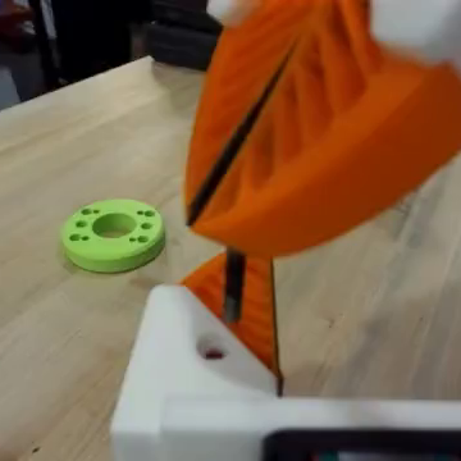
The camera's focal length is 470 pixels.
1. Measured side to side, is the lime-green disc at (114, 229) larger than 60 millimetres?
Yes.
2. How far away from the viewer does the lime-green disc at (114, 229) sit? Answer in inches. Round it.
17 inches.
